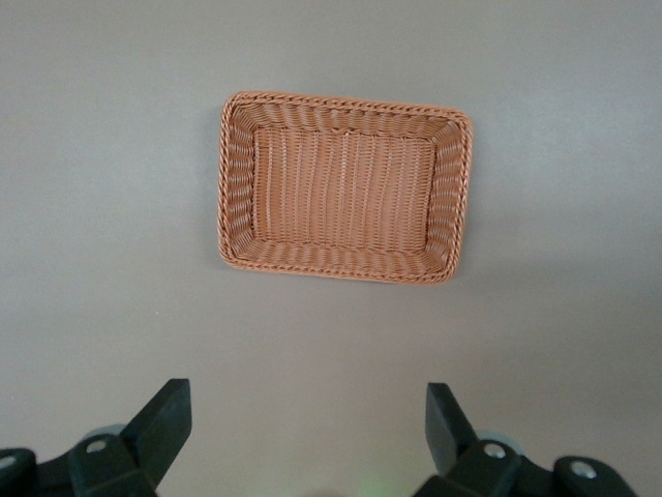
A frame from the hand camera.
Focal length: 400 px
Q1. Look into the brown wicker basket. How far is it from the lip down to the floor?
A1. approx. 6.5 cm

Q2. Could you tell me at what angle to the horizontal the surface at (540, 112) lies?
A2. approx. 0 degrees

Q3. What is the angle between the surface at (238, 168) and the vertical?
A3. approx. 22 degrees

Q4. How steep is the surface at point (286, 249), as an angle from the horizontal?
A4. approx. 62 degrees

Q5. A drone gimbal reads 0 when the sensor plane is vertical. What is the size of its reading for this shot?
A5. approx. 81 degrees

